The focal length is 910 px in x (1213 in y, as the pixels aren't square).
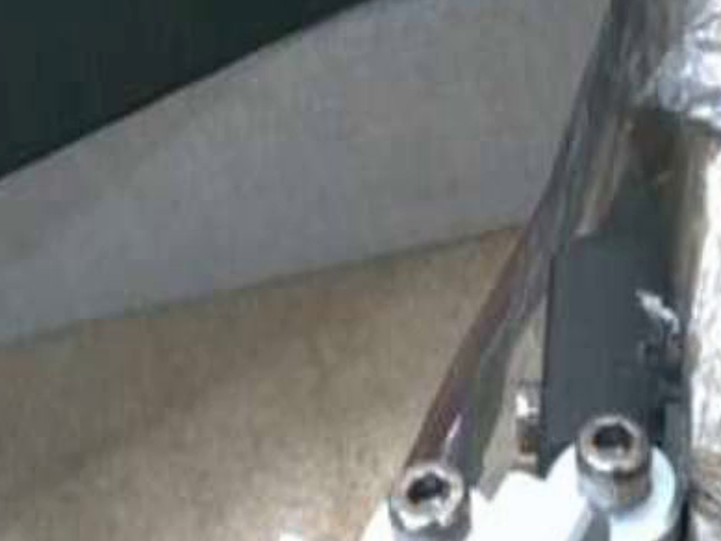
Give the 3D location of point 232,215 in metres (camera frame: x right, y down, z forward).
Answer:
(-0.074, -0.026, 0.579)

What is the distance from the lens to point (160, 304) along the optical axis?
2.077ft

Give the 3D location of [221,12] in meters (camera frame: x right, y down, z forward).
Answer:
(-0.063, -0.092, 0.448)

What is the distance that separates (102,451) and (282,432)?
0.373ft

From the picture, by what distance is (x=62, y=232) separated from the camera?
59.4 centimetres

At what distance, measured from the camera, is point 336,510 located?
517mm

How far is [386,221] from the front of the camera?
1.888 ft

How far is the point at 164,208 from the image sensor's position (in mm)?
576

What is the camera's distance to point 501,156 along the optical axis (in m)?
0.538

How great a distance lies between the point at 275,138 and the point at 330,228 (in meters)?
0.068

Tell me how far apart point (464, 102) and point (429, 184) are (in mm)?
56

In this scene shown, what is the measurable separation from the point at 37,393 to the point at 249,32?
26.8 cm

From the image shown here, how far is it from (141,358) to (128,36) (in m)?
0.212

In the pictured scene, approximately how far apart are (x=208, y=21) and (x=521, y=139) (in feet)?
0.605

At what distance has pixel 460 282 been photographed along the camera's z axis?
1.846ft

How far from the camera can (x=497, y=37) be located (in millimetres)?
482

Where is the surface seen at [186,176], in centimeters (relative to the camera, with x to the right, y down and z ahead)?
(-9.7, -4.1, 55.7)

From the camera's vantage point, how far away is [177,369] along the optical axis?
0.603 metres
